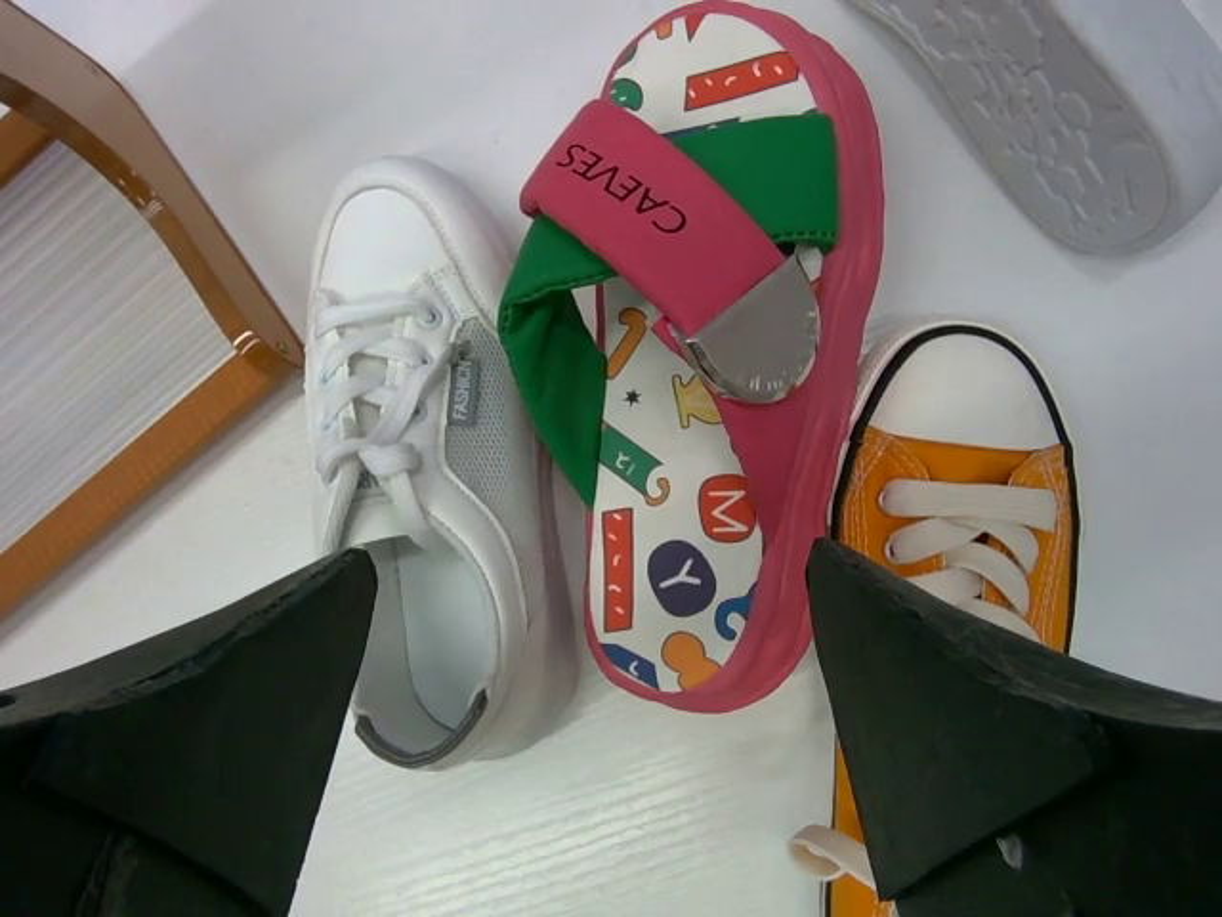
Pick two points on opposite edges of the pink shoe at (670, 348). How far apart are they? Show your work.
Physical size ≈ 12.0 cm
Endpoints: (501, 317), (854, 382)
Size in the image = √((854 − 501)² + (382 − 317)²) = 359 px
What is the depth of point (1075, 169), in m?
0.258
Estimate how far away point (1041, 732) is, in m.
0.068
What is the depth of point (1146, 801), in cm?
5.5
